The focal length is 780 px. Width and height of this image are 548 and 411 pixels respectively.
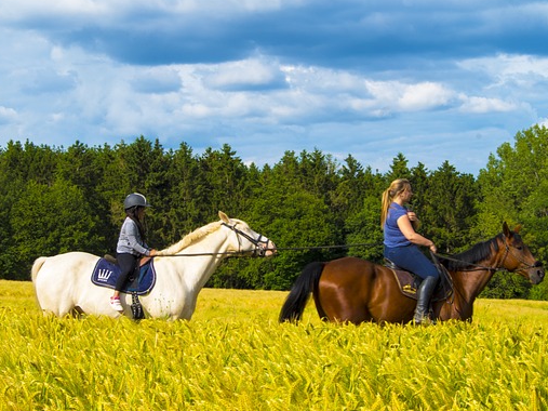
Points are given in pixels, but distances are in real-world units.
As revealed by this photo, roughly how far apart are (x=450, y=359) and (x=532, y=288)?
71196mm

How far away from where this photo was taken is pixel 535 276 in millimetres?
12949

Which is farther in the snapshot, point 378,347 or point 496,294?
point 496,294

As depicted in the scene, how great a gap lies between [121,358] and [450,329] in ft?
11.6

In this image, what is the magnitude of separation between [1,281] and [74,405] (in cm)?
4097

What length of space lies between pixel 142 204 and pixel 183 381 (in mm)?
6766

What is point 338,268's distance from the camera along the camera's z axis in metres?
11.2

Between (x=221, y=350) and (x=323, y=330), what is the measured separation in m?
1.41

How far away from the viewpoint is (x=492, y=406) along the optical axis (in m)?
4.99

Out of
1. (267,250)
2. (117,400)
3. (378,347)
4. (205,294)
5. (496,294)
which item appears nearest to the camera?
(117,400)

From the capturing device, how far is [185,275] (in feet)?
41.1

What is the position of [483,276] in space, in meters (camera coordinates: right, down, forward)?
(3.32, 1.12, 12.44)

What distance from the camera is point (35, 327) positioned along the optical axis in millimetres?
8362

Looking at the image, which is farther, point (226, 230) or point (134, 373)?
point (226, 230)

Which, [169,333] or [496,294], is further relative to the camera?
[496,294]

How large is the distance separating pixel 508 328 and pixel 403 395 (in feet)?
10.7

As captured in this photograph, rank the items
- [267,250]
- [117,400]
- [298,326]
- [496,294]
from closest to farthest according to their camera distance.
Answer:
[117,400], [298,326], [267,250], [496,294]

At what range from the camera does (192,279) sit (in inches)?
493

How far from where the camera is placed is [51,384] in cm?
574

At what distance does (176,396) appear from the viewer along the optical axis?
16.8 feet

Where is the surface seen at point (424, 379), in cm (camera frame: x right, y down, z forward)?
(108, 125, 564)

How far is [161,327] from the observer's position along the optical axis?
8500mm

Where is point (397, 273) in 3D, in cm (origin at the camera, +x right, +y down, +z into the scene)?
(179, 98, 1143)
